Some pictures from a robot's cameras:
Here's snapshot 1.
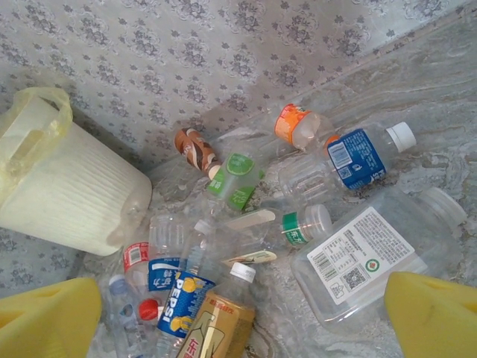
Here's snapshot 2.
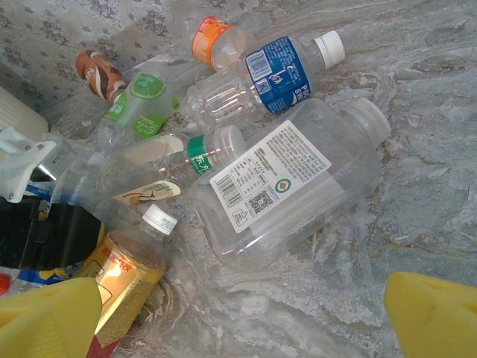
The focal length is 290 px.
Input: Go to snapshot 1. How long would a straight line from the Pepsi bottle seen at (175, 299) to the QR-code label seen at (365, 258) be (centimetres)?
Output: ~24.5 cm
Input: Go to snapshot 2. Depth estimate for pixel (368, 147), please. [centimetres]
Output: That's 20.2 cm.
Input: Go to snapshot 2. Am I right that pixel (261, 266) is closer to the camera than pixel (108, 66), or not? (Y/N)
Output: Y
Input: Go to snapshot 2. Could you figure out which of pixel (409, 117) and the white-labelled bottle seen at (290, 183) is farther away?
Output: My answer is pixel (409, 117).
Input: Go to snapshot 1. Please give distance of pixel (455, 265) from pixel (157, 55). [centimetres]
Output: That's roughly 52.7 cm.
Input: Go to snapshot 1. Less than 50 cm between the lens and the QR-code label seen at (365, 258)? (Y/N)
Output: Y
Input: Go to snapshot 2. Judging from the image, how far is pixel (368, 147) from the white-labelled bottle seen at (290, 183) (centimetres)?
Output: About 5.8 cm, straight-line.
